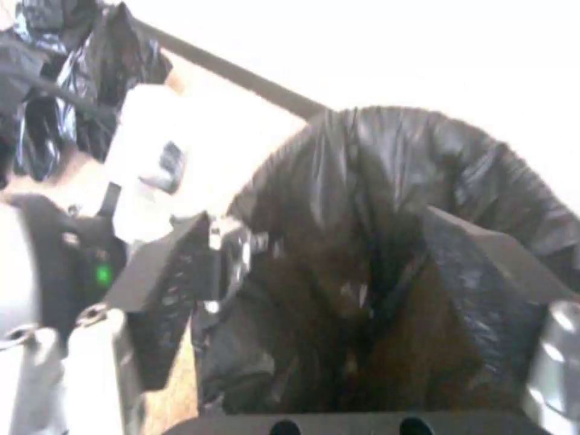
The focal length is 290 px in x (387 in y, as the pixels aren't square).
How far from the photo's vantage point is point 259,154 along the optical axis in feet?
2.25

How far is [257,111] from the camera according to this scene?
755 millimetres

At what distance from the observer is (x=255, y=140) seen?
71.1 centimetres

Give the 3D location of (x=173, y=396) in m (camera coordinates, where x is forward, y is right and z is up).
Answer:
(0.471, -0.190, -0.217)

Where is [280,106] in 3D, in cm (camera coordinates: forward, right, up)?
(75.1, -2.7, 21.3)

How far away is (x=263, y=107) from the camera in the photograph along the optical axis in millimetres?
759

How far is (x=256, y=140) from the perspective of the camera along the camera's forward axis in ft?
2.33

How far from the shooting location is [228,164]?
27.07 inches

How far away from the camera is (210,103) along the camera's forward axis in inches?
31.13

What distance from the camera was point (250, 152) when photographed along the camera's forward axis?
27.43 inches

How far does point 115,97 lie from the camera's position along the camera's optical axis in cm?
74.3

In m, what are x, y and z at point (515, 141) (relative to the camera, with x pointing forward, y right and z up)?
(0.449, 0.347, 0.088)
